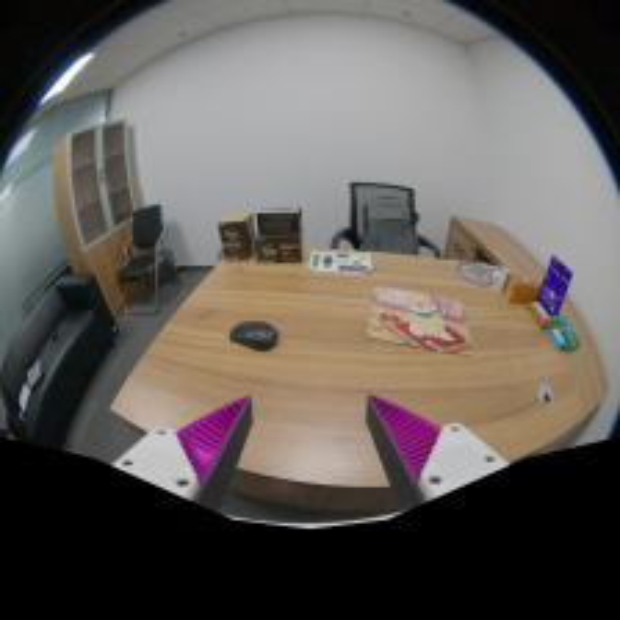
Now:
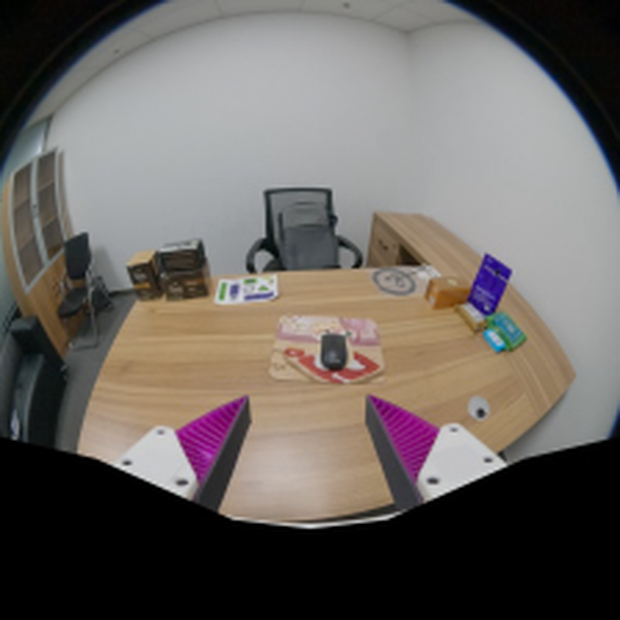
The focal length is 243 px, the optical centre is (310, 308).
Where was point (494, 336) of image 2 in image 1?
[557, 334]
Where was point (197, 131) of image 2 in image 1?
[281, 120]
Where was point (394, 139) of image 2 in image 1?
[468, 148]
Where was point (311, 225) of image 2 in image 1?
[394, 220]
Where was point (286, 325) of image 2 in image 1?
[381, 294]
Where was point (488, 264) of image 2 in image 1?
[554, 266]
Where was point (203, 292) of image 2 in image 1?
[296, 258]
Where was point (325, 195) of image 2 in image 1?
[407, 193]
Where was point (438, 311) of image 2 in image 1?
[513, 305]
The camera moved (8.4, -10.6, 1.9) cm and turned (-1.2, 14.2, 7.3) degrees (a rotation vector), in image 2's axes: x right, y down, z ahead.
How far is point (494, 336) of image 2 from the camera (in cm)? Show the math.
In image 1: (557, 334)
Lens distortion: too large to triangulate
Depth ≈ 57.8 cm
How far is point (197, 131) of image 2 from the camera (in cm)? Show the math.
In image 1: (281, 120)
Lens distortion: too large to triangulate
Depth ≈ 122.6 cm
